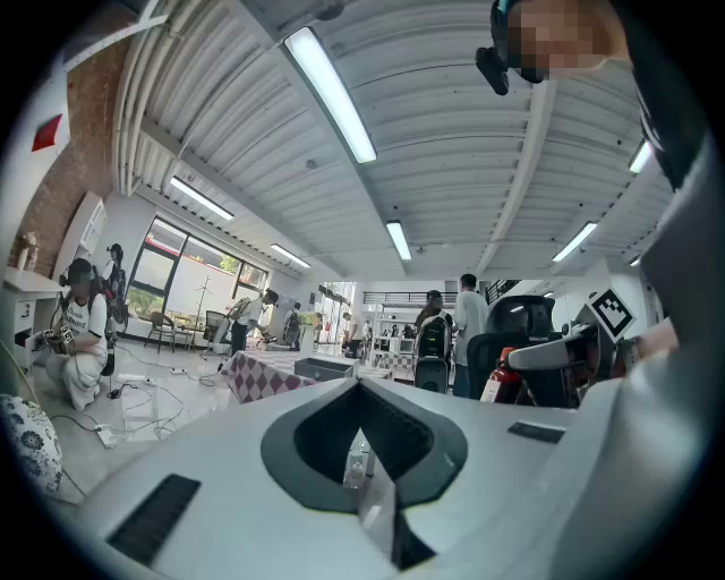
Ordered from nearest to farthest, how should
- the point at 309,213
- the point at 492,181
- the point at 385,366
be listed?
the point at 492,181 < the point at 385,366 < the point at 309,213

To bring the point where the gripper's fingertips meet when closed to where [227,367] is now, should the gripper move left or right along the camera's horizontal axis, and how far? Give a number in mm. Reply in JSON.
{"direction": "left", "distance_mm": 834}

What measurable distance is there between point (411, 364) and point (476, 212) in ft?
8.370

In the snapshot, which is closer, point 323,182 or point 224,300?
point 323,182

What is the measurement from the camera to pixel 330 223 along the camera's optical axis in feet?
10.166

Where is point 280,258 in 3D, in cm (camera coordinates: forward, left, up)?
(478.0, 248.0, 90.7)

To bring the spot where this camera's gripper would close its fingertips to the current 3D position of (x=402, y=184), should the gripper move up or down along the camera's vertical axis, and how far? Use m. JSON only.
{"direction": "up", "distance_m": 1.462}

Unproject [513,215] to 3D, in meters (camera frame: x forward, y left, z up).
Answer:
(1.848, -2.133, 1.042)

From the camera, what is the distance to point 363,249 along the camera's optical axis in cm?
363.1

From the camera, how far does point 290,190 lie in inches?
91.34

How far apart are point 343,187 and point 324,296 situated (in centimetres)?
381.6

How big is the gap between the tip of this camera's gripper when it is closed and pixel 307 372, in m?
0.697

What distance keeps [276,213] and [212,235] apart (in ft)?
6.617

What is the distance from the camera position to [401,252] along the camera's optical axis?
10.115 feet

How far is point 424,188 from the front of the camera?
80.93 inches

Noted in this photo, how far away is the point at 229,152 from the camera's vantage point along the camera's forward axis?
5.069 ft

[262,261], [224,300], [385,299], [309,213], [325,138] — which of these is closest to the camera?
[325,138]

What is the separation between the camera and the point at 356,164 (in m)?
1.713

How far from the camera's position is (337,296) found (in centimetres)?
547.9

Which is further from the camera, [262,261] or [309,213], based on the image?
[262,261]

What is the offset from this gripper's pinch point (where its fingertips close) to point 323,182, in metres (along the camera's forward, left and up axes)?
(2.049, 0.571, 1.558)

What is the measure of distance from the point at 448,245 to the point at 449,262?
1.245 meters

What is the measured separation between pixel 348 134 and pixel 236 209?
2838 mm

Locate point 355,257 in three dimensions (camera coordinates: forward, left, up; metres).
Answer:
(4.401, 0.212, 0.821)

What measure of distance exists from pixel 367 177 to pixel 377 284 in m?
3.807

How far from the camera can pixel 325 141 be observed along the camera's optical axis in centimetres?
153.2

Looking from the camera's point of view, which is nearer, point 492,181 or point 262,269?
point 492,181
